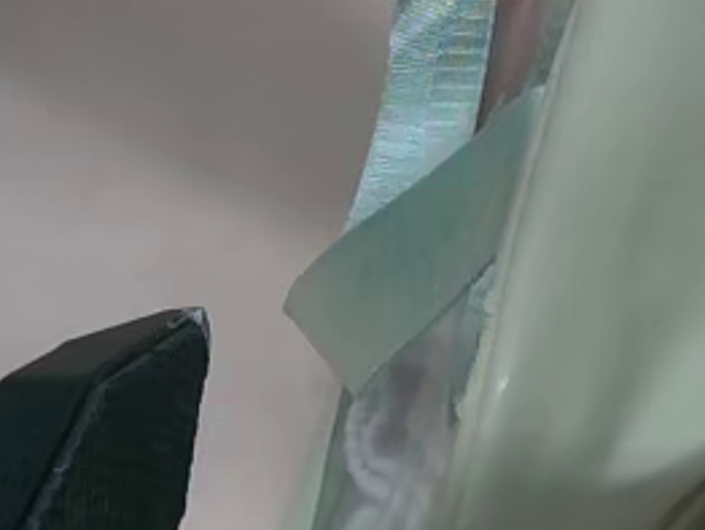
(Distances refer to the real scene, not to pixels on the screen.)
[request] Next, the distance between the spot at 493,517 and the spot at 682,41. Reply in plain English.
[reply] distance from the spot at 493,517 to the spot at 682,41 is roughly 5.2 centimeters
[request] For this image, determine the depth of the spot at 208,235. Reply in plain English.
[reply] Judging by eye, the spot at 208,235 is 27.6 centimeters from the camera.
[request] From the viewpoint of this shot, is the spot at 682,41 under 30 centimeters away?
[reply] yes
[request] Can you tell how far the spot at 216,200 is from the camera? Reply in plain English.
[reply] The spot at 216,200 lies at roughly 28.1 centimeters from the camera.
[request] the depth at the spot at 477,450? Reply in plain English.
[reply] The spot at 477,450 has a depth from the camera of 9.6 centimeters.
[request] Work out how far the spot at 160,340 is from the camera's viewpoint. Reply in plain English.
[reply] The spot at 160,340 sits 9.3 centimeters from the camera.
